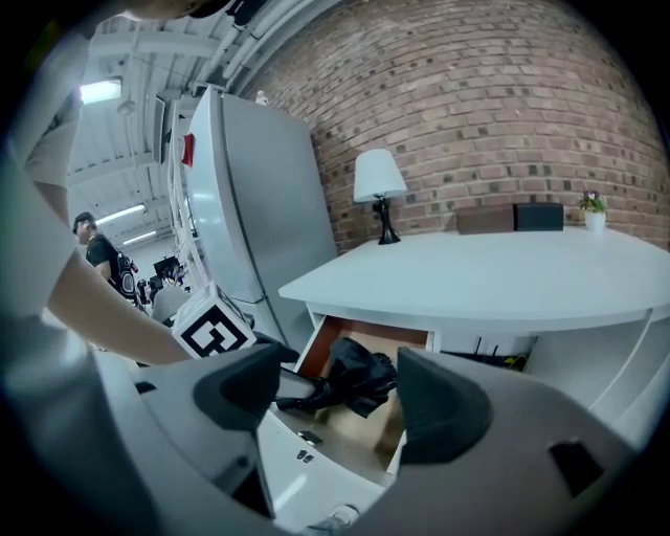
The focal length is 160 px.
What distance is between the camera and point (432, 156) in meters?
0.528

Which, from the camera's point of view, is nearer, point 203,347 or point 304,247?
point 203,347

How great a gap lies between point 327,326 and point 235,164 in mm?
604

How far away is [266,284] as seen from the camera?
529mm

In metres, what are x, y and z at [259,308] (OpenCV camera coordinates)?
(-0.266, 0.142, 0.503)

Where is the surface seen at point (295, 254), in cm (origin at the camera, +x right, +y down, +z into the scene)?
(-17.0, -5.1, 64.8)

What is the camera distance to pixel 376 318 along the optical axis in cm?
30.5

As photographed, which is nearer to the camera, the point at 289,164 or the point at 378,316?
the point at 378,316

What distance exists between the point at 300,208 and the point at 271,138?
337 mm

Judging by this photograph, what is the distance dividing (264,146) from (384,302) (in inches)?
27.63

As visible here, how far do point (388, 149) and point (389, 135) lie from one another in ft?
0.221

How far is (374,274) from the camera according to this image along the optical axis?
0.367 meters

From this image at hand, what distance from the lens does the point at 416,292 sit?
0.825ft

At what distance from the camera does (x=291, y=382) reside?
0.592 ft

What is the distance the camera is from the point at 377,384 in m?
0.263

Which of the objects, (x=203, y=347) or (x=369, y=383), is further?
(x=369, y=383)

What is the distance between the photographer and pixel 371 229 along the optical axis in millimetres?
815

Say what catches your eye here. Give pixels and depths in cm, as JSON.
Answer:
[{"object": "umbrella", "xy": [361, 379], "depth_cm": 26.1}]
